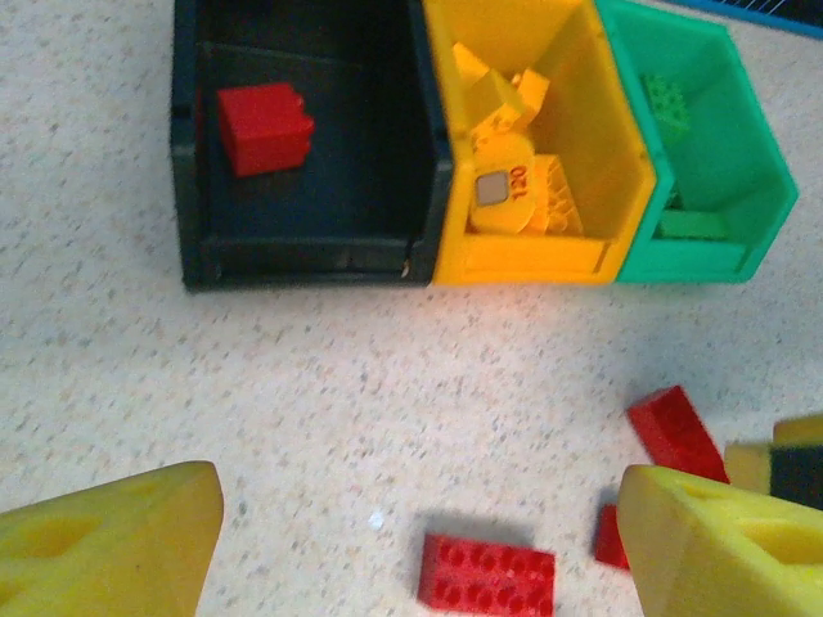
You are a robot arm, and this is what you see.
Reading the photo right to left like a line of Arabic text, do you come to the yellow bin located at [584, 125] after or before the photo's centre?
before
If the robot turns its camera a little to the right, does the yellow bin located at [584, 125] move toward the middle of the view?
yes
